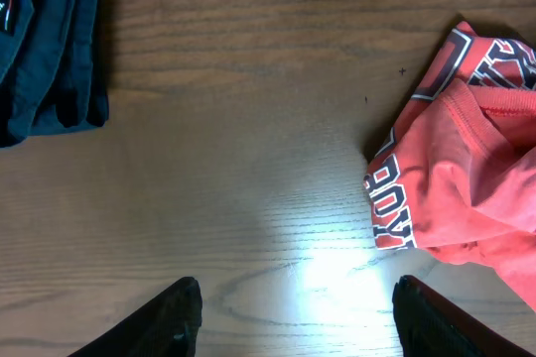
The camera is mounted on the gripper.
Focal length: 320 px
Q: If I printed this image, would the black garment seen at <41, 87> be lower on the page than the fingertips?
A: no
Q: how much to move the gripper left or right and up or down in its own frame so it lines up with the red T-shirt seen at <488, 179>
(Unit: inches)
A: right: 5.0 inches; down: 0.9 inches
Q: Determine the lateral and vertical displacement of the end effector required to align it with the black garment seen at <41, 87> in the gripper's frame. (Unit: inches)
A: left: 7.4 inches; up: 1.1 inches
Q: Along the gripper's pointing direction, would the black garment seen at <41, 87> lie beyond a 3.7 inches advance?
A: yes
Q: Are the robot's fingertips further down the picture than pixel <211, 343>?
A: no
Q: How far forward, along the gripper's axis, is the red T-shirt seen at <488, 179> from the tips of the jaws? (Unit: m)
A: 0.121 meters
